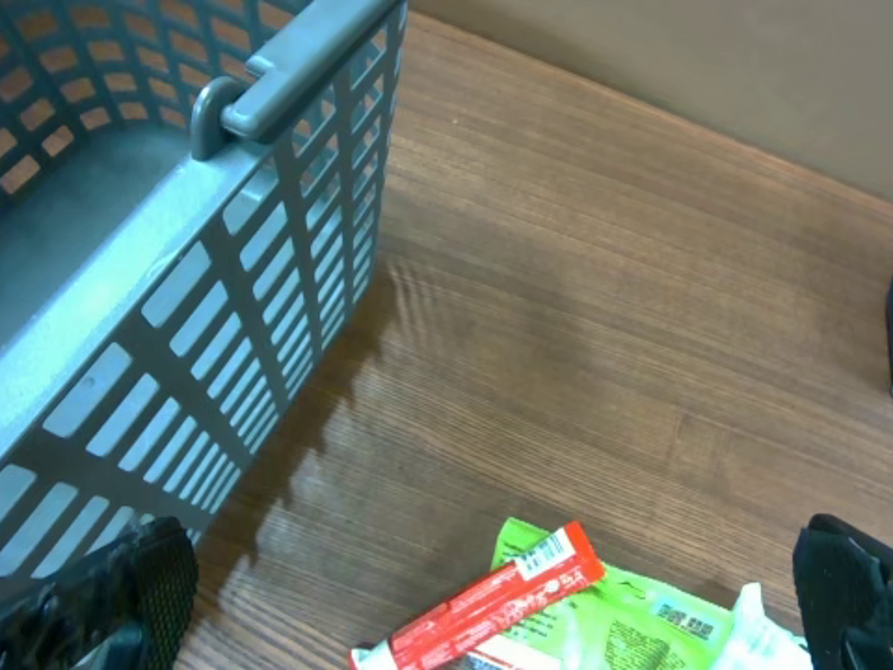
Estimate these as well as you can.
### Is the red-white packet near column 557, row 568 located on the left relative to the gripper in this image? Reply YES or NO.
NO.

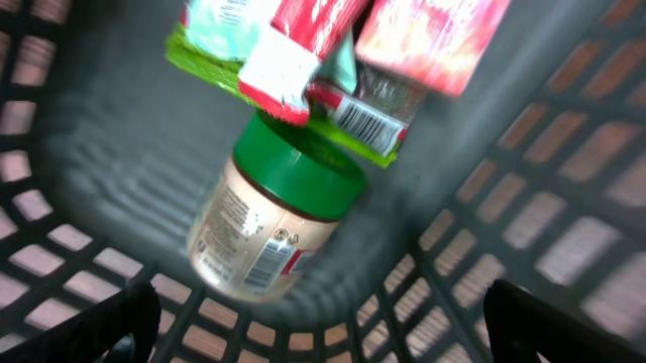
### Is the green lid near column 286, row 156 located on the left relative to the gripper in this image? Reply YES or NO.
YES.

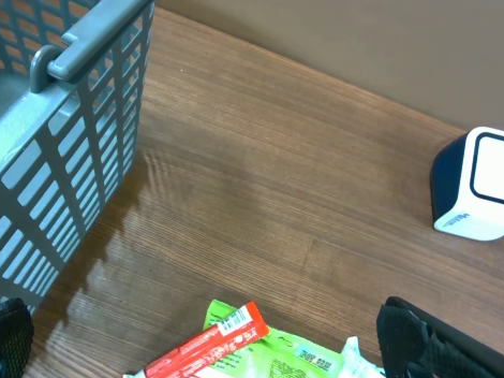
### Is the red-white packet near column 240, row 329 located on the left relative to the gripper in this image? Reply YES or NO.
NO.

